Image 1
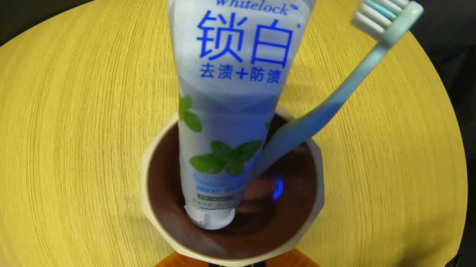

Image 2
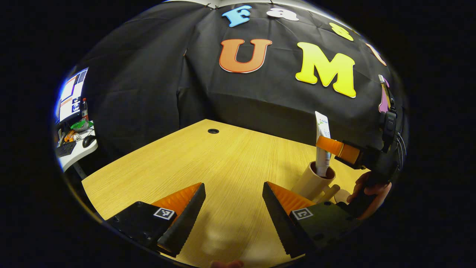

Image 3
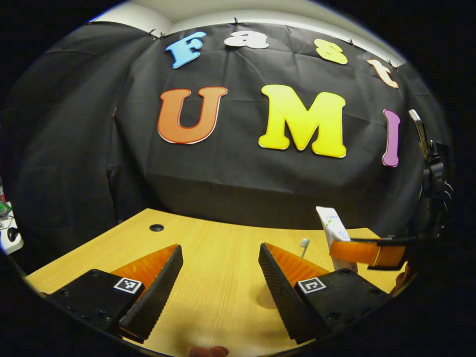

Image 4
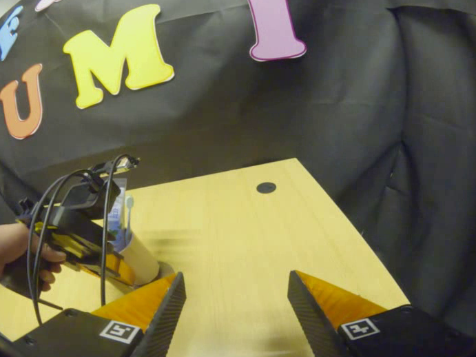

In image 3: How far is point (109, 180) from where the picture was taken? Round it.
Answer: 22 inches
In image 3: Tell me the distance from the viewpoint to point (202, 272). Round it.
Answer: 12 inches
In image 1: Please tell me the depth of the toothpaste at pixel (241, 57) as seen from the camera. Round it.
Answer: 2 inches
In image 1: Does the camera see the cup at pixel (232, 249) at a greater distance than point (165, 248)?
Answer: No
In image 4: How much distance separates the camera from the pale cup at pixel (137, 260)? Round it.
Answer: 12 inches
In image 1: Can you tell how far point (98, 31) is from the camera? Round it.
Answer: 10 inches
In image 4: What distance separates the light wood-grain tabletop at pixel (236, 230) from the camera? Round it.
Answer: 19 inches
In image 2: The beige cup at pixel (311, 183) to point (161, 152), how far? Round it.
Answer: 16 inches
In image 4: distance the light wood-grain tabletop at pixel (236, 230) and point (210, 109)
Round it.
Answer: 15 inches
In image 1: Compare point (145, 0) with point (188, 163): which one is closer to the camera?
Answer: Point (188, 163)
